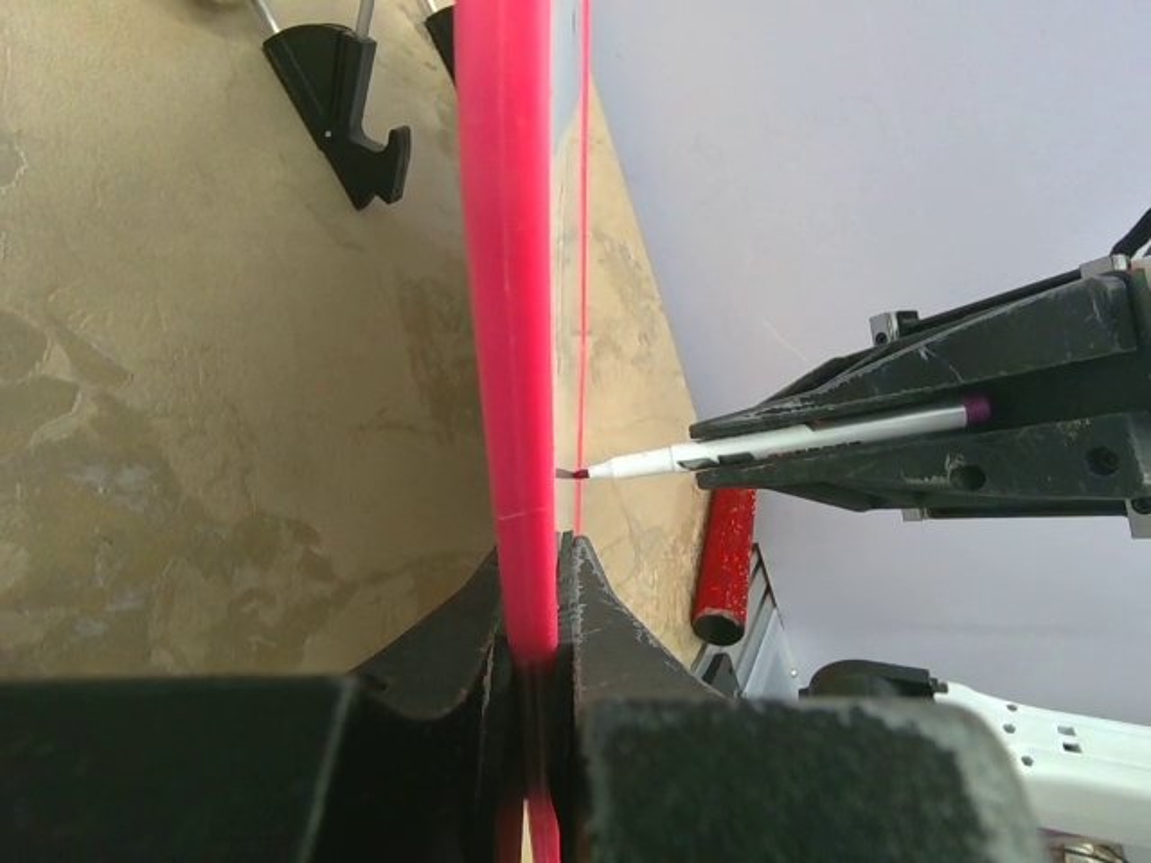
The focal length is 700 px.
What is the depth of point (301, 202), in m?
0.27
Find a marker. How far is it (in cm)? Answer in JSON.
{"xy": [964, 412], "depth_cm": 21.3}
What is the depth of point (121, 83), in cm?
21.7
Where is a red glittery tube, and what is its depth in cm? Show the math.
Position in the image: (725, 561)
Edges: (700, 564), (748, 569)
Size in pixels = √((748 − 700)² + (569 − 564)²) = 48 px
Real size ≈ 3.9 cm
Distance from the camera = focal length × real size / size in pixels = 700 × 3.9 / 48 = 56.9 cm
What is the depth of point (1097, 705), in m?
0.65
